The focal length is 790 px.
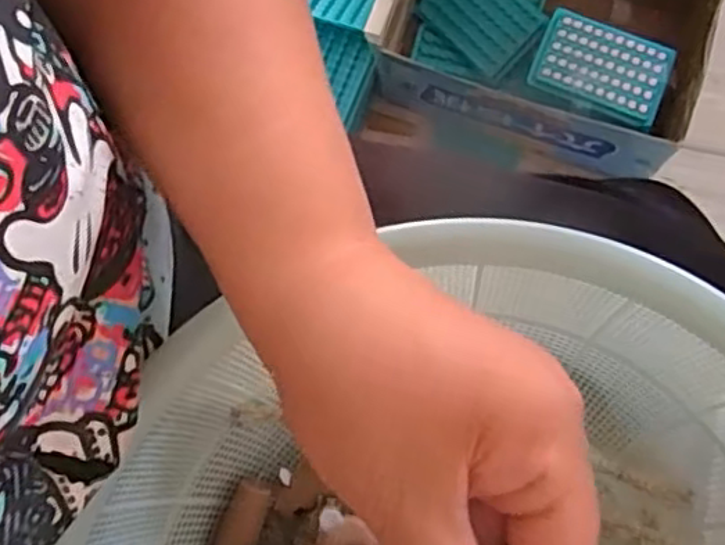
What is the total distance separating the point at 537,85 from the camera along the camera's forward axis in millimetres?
802

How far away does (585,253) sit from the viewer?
0.300 m

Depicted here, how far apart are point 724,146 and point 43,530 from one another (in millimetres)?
840

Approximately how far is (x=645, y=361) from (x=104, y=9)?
25.9 centimetres

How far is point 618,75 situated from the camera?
78.9 cm

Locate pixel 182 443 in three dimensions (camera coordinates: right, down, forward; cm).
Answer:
(-7.4, 6.9, 34.1)

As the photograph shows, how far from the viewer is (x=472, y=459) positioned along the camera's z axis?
7.90 inches

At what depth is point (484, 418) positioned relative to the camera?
0.655 feet

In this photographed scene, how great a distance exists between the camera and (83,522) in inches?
12.27

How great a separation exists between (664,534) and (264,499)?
0.183 meters

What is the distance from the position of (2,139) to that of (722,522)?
0.338 meters

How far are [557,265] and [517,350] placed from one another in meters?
0.101

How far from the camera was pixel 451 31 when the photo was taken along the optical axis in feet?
2.876

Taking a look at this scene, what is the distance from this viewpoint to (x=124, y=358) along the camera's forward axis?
264 mm

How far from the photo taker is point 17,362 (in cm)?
21.0

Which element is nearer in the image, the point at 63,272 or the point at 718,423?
the point at 63,272

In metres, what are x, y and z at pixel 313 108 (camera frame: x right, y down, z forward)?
(-0.014, -0.050, 0.238)

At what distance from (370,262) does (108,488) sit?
0.159 metres

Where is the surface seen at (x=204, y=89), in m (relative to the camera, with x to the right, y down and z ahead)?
(-0.046, -0.054, 0.231)
